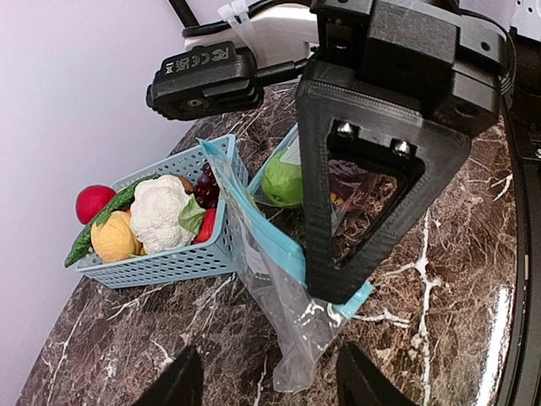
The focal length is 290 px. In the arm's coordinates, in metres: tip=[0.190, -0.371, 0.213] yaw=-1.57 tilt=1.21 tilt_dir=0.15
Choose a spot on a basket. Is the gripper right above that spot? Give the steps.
Basket: pixel (209, 258)
Where the gripper would land: (352, 395)
Offset right in the picture ≈ -0.140 m
Offset up in the picture ≈ 0.167 m
Picture right, in the arm's axes = (cos(yaw), sin(yaw)) = (cos(-1.57), sin(-1.57)) = (0.001, -1.000)
Picture up, in the arm's axes = (-sin(yaw), cos(yaw)) = (1.000, 0.001)
Move = offset right × picture right + offset up × picture up = -0.140 × (0.001, -1.000) + 0.167 × (1.000, 0.001) = (0.167, 0.140) m
Target = tip + move = (0.190, -0.371) + (0.167, 0.140) = (0.357, -0.231) m
Distance to move = √(0.167² + 0.140²) = 0.218 m
Lined up (within 0.02 m)? 0.218 ≥ 0.02, so no
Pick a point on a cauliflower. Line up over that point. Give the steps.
Cauliflower: pixel (161, 200)
Where the gripper would land: (352, 395)
Offset right in the picture ≈ -0.158 m
Offset up in the picture ≈ 0.198 m
Picture right, in the arm's axes = (cos(yaw), sin(yaw)) = (cos(-1.57), sin(-1.57)) = (0.001, -1.000)
Picture up, in the arm's axes = (-sin(yaw), cos(yaw)) = (1.000, 0.001)
Move = offset right × picture right + offset up × picture up = -0.158 × (0.001, -1.000) + 0.198 × (1.000, 0.001) = (0.198, 0.158) m
Target = tip + move = (0.190, -0.371) + (0.198, 0.158) = (0.388, -0.213) m
Distance to move = √(0.198² + 0.158²) = 0.253 m
Already lined up (within 0.02 m)? 0.253 ≥ 0.02, so no
